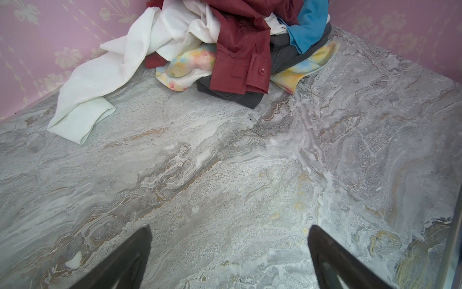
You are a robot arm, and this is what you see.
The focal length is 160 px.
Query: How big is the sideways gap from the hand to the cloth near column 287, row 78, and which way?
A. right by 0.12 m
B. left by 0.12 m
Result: A
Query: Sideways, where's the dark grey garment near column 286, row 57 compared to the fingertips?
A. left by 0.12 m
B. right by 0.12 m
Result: B
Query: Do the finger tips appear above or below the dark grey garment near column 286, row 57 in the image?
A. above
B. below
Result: B
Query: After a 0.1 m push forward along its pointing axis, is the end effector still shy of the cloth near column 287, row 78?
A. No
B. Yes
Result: B
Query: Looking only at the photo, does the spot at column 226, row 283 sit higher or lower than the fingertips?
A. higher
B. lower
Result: B
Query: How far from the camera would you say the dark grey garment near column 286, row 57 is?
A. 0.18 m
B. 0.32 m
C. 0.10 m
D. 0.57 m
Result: B
